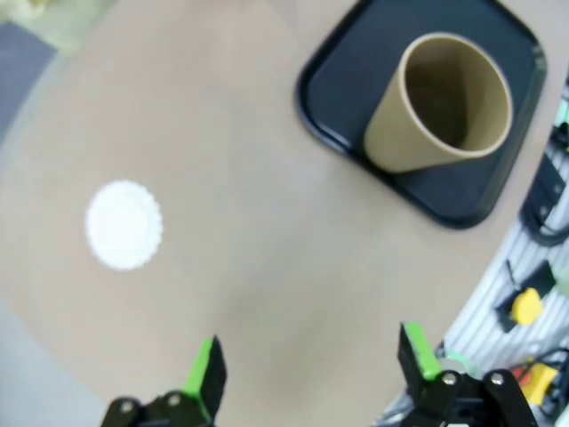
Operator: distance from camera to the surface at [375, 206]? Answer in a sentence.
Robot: The scene depth at the surface at [375, 206] is 33.4 centimeters.
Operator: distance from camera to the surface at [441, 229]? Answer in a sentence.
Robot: The scene depth at the surface at [441, 229] is 33.3 centimeters.
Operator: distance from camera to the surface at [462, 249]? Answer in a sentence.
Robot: The scene depth at the surface at [462, 249] is 33.3 centimeters.
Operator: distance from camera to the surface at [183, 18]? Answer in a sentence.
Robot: The scene depth at the surface at [183, 18] is 33.1 centimeters.
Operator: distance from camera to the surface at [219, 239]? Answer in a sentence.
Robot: The scene depth at the surface at [219, 239] is 33.8 centimeters.
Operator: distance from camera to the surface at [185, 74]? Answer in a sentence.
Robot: The scene depth at the surface at [185, 74] is 33.3 centimeters.
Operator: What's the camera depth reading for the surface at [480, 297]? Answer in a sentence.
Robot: The surface at [480, 297] lies at roughly 47.7 centimeters from the camera.
